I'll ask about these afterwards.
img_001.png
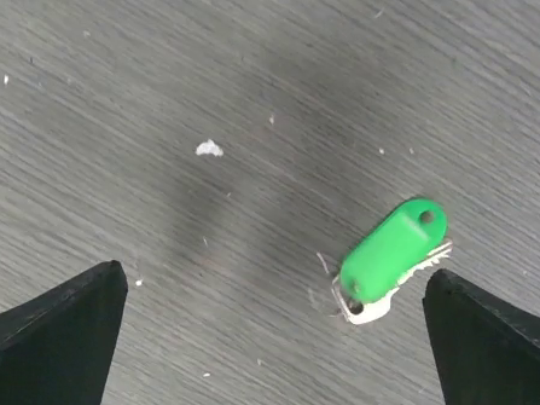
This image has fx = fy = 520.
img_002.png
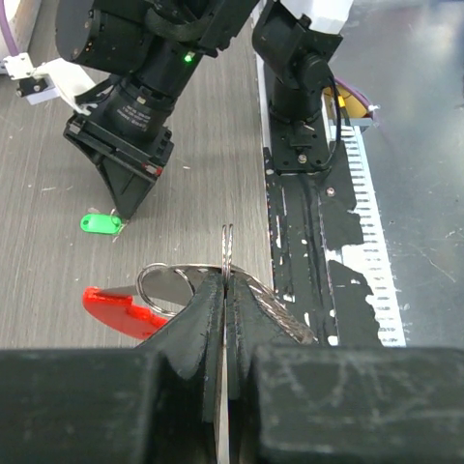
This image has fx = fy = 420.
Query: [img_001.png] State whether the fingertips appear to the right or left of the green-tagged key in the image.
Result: left
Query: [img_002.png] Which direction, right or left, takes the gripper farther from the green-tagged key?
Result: right
